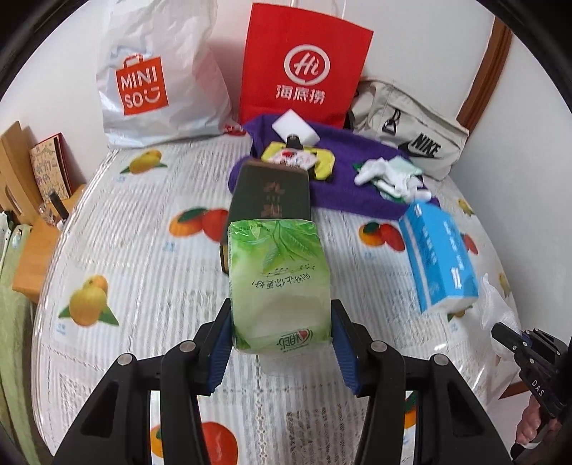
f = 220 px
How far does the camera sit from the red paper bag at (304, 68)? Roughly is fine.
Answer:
About 30 cm.
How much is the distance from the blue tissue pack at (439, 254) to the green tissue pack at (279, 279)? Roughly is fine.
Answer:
Close to 23 cm.
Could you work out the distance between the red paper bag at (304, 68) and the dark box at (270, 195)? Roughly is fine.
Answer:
Around 30 cm, point to point.
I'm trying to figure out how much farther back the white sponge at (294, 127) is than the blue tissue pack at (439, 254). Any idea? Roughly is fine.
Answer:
The white sponge at (294, 127) is 11 cm farther back.
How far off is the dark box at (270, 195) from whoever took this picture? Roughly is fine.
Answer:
Roughly 21 cm from the viewpoint.
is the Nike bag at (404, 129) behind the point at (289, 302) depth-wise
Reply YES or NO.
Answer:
YES
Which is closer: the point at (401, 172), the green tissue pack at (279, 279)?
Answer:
The green tissue pack at (279, 279) is nearer the lens.
